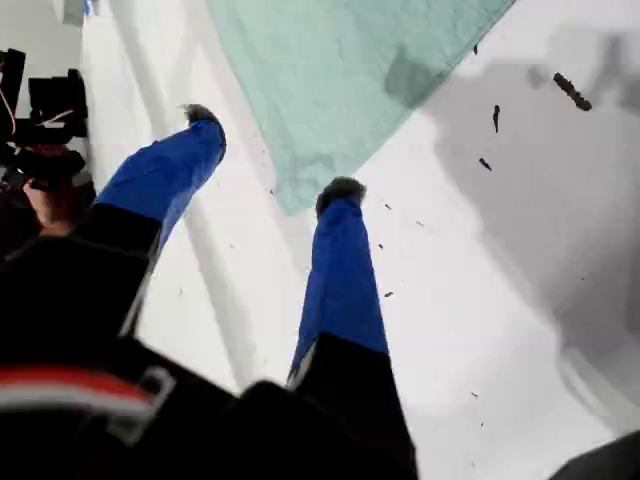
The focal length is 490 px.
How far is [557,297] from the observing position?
0.550 feet

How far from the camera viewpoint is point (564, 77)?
0.490 feet
